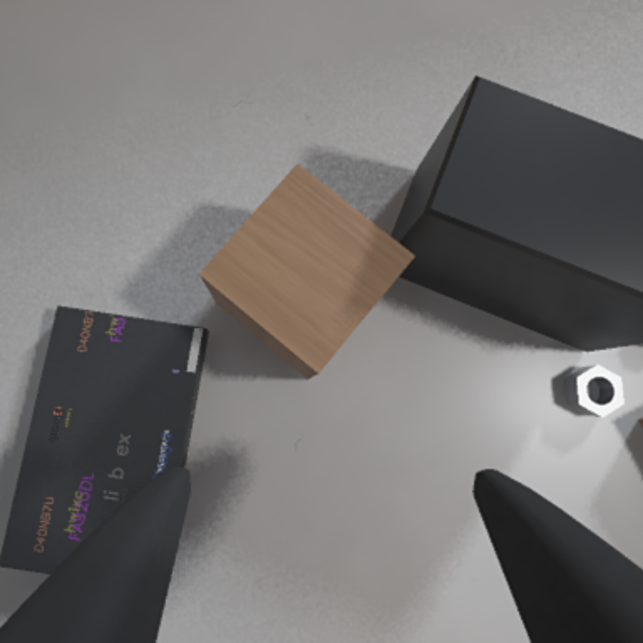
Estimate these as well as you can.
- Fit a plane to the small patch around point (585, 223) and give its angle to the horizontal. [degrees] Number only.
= 0
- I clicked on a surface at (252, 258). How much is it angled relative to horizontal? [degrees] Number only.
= 0
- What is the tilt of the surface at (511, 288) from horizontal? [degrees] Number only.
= 90
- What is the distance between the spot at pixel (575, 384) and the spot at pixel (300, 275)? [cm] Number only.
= 13.5
